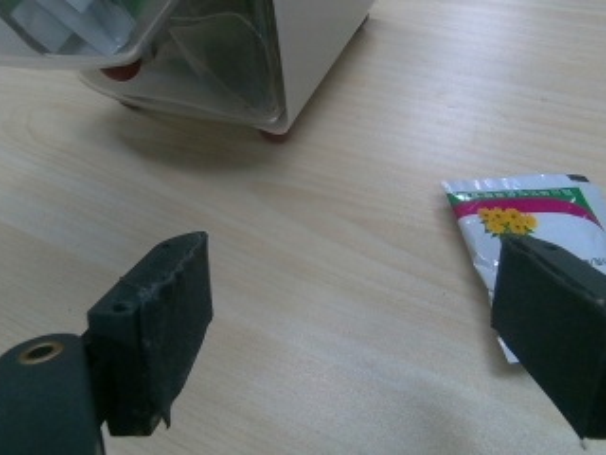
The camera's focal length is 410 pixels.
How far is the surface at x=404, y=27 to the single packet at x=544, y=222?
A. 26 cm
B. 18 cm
B
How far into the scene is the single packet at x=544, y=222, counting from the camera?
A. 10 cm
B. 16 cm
B
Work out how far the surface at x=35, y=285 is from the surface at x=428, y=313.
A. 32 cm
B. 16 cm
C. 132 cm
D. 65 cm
B
